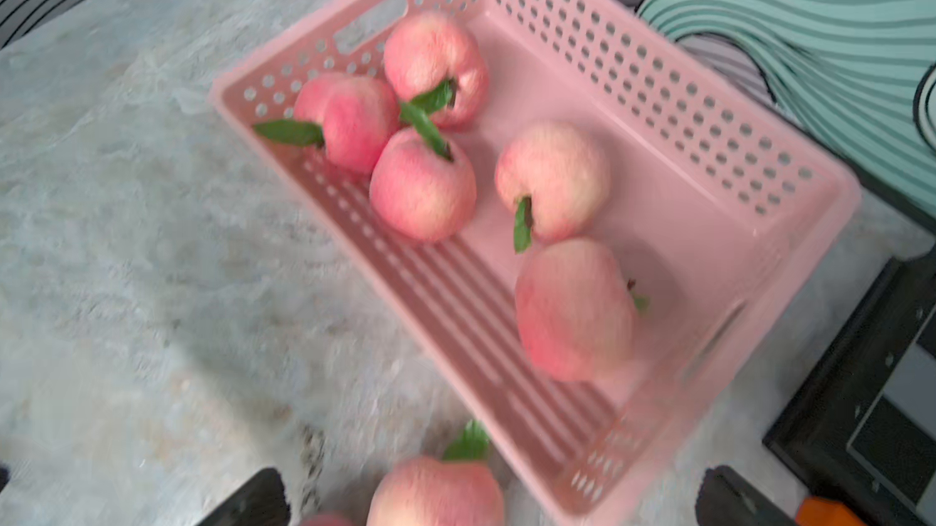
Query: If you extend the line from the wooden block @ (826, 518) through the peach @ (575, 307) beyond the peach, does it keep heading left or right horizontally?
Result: Left.
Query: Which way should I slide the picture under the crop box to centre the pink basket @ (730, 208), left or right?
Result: Left.
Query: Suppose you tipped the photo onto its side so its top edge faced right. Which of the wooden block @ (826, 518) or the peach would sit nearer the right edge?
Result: The peach.
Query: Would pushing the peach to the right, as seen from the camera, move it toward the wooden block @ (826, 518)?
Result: Yes.
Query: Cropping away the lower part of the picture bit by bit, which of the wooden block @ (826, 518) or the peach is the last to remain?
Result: The peach.
